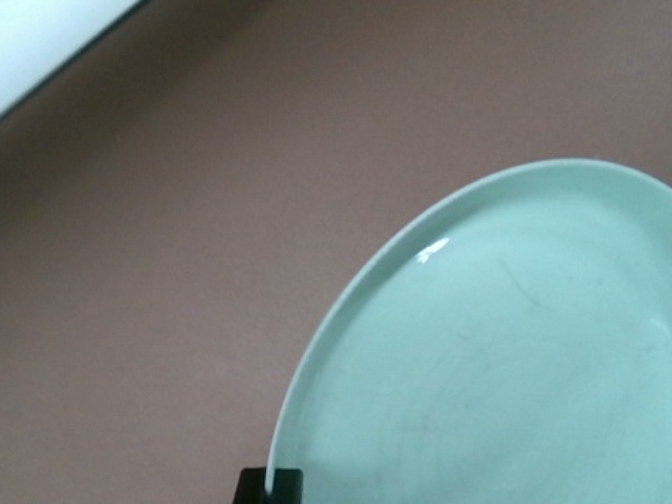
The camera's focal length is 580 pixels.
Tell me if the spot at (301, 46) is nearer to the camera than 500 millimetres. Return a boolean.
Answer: true
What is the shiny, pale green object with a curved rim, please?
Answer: A plate
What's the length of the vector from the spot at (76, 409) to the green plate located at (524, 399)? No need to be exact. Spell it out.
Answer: two hundred sixty-three millimetres
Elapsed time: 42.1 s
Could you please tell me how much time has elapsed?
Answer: 42.1 seconds
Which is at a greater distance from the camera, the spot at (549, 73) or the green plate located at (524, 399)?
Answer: the spot at (549, 73)
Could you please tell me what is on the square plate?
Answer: The plate is actually round, and no food can be seen on the part in view.
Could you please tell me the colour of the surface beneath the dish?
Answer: Brown
